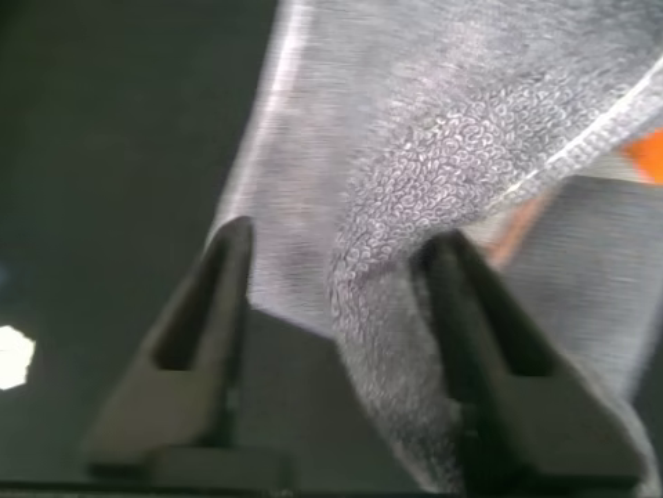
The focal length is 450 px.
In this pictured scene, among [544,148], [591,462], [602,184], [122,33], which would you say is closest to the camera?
[591,462]

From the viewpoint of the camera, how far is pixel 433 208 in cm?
12.4

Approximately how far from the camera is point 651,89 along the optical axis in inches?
5.25

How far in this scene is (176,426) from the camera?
7.0 centimetres

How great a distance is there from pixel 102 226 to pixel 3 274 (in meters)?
0.053

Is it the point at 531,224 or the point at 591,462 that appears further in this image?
the point at 531,224

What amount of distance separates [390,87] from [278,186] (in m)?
0.054

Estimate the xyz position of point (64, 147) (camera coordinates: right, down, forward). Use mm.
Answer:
(-112, -43, 180)

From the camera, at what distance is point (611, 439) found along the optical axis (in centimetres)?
7.8

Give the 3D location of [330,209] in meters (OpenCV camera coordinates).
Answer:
(-0.001, -0.015, 0.172)

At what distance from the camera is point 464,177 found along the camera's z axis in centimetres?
12.6

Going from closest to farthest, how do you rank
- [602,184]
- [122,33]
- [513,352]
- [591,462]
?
[591,462], [513,352], [602,184], [122,33]

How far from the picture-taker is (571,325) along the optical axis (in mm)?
165

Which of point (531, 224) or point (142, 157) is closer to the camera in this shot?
point (531, 224)

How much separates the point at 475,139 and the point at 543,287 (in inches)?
2.56

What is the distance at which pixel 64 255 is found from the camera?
0.185 meters

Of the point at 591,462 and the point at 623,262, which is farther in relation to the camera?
the point at 623,262

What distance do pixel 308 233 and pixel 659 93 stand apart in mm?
116

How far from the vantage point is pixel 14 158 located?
18.0cm

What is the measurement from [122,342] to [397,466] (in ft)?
0.433

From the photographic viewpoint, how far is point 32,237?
0.185m

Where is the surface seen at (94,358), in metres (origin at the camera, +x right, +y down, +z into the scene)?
(-0.106, 0.049, 0.192)

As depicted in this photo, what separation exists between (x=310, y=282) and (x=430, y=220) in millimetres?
68
